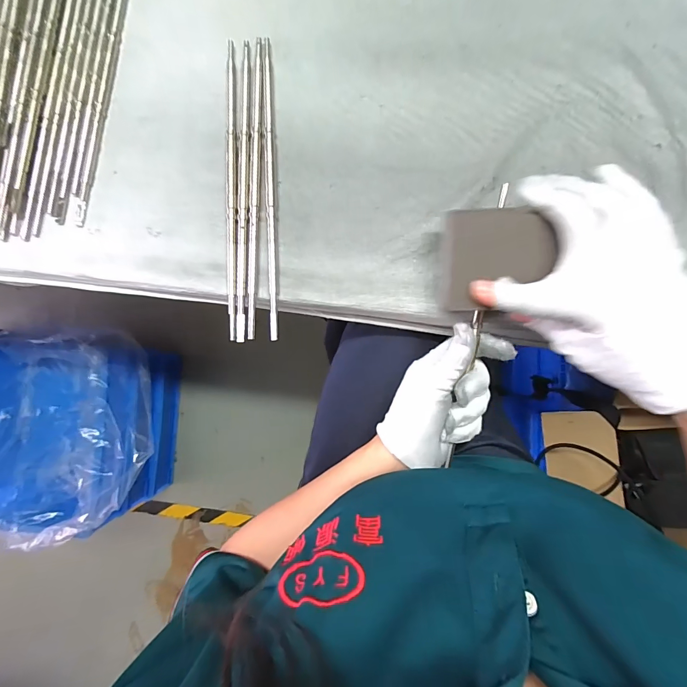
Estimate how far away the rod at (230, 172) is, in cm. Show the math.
Opposite edges: (232, 40), (230, 339)
Real size ≈ 25.4 cm
Size in the image = √((232 - 230)² + (339 - 40)²) = 299 px
Focal length ≈ 360 px
Distance from the camera = focal length × real size / size in the image = 360 × 25.4 / 299 = 30.6 cm
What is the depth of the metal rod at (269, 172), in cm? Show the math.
Opposite edges: (266, 38), (273, 340)
Real size ≈ 25.6 cm
Size in the image = √((273 - 266)² + (340 - 38)²) = 302 px
Distance from the camera = focal length × real size / size in the image = 360 × 25.6 / 302 = 30.5 cm
